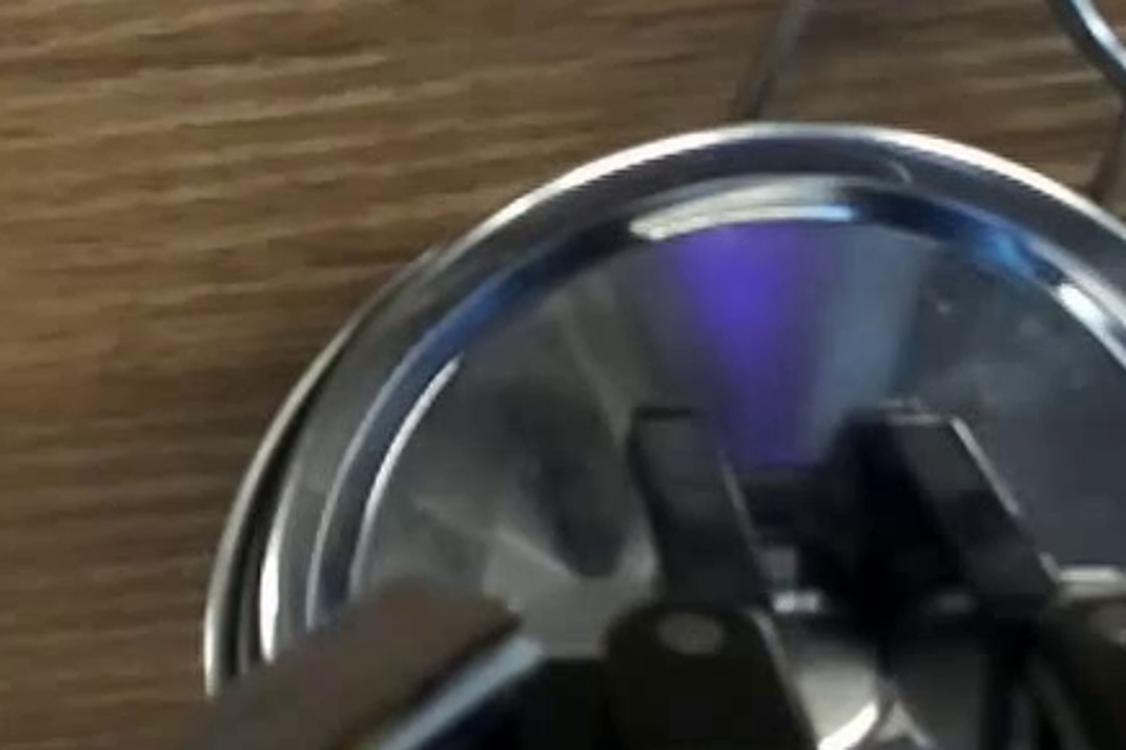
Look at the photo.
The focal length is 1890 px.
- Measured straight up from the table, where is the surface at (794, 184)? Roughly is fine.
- Approximately 3 cm.
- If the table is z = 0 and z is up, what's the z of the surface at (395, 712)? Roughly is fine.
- Approximately 9 cm.
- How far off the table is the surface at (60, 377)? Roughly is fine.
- Approximately 0 cm.
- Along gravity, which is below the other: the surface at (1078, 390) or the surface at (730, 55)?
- The surface at (730, 55).
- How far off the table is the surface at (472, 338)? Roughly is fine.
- Approximately 3 cm.
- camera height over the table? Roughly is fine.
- Approximately 20 cm.
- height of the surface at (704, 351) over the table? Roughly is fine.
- Approximately 3 cm.
